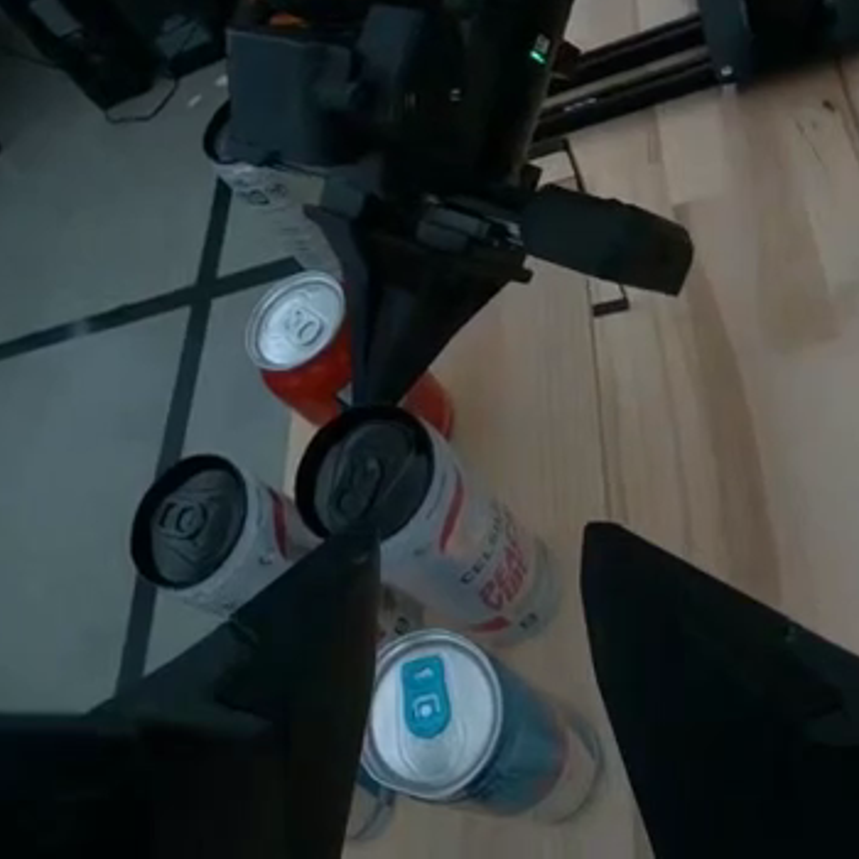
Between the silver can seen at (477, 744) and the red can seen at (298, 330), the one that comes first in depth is the silver can.
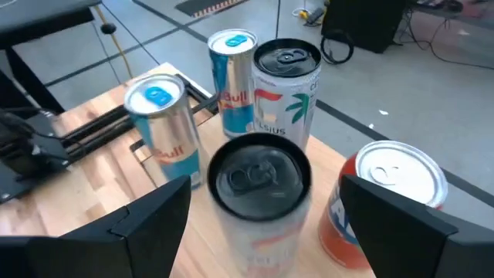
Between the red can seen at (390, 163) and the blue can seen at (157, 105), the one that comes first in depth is the red can.
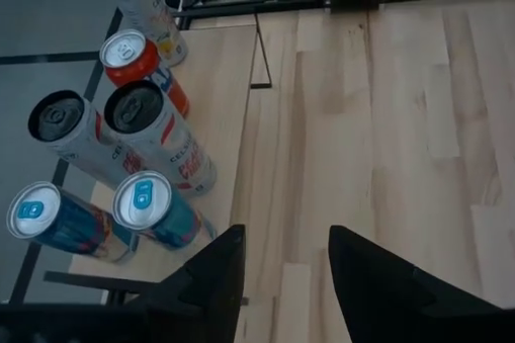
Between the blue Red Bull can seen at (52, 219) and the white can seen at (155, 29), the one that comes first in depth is the blue Red Bull can.
